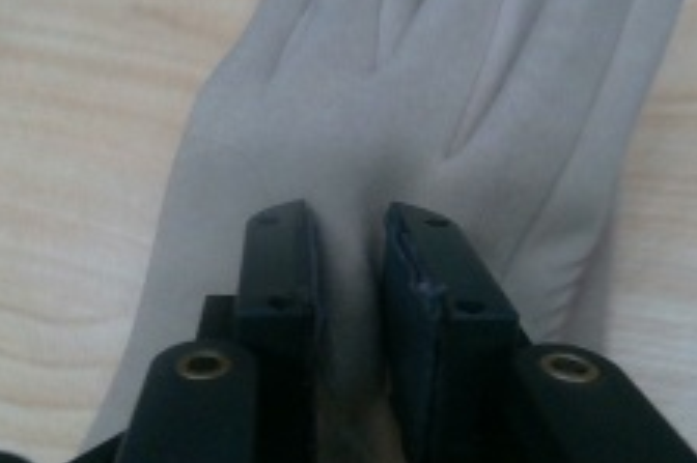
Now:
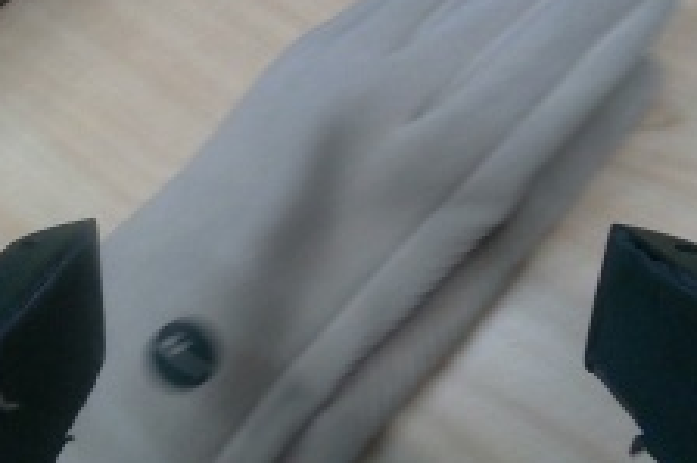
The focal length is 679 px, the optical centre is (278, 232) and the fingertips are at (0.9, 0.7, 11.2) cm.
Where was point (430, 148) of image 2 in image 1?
[495, 183]
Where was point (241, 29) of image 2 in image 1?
[86, 114]
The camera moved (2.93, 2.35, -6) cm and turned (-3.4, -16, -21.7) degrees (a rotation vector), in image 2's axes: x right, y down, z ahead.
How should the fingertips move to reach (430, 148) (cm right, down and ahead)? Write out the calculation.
Same point in image 1: (495, 183)
Lens distortion: small
Without the rotation = (495, 183) rotated by (3.4, 16, 21.7) degrees = (739, 269)
Shift in x = 739 - 430 = 309 px
Pixels from centre = 739 - 278 = 461 px
Depth = (focal length * move right - pixels from centre * move ahead) / shift = (679 * 2.93 - 461 * (-6)) / 309 = (1989.47 - (-2766)) / 309 = 4755.47 / 309 = 15.4 cm
Right of the camera = (x - centre x) * depth / focal length = (430 - 278) * 15.4 / 679 = 3.4 cm
Down from the camera = (y - centre y) * depth / focal length = (148 - 232) * 15.4 / 679 = -1.9 cm
Offset = (right, down, depth) - fingertips = (3.4, -1.9, 15.4) - (0.9, 0.7, 11.2) = (2.5, -2.6, 4.2) cm
Between the fingers? no
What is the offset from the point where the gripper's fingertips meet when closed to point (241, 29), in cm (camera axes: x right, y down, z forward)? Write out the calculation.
Same point in image 1: (86, 114)
Lens distortion: small
Without the rotation = (86, 114) rotated by (3.4, 16, 21.7) degrees = (338, 50)
Shift in x = 338 - 241 = 97 px
Pixels from centre = 338 - 278 = 60 px
Depth = (focal length * move right - pixels from centre * move ahead) / shift = (679 * 2.93 - 60 * (-6)) / 97 = (1989.47 - (-360)) / 97 = 2349.47 / 97 = 24.2 cm
Right of the camera = (x - centre x) * depth / focal length = (241 - 278) * 24.2 / 679 = -1.3 cm
Down from the camera = (y - centre y) * depth / focal length = (29 - 232) * 24.2 / 679 = -7.2 cm
Offset = (right, down, depth) - fingertips = (-1.3, -7.2, 24.2) - (0.9, 0.7, 11.2) = (-2.2, -7.9, 13.0) cm
Between the fingers? no
